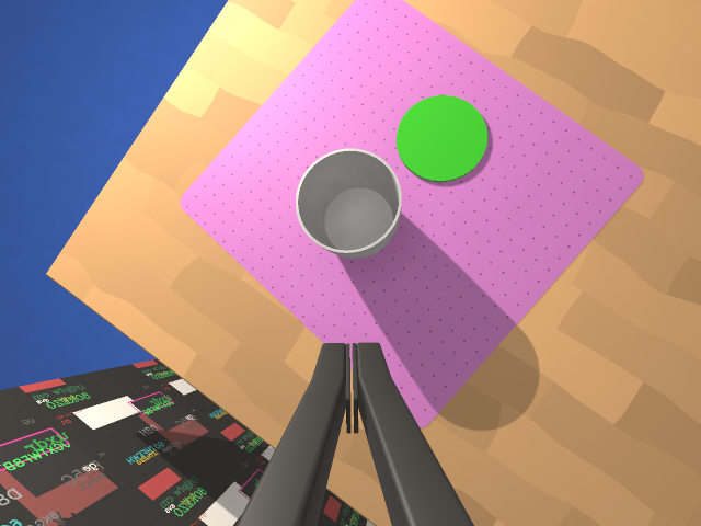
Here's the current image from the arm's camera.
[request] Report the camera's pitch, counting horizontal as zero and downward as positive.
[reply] About 80 degrees.
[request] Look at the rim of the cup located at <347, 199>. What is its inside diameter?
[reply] About 3 inches.
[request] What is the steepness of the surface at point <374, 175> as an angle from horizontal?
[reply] About 85 degrees.
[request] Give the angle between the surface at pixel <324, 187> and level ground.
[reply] About 84 degrees.
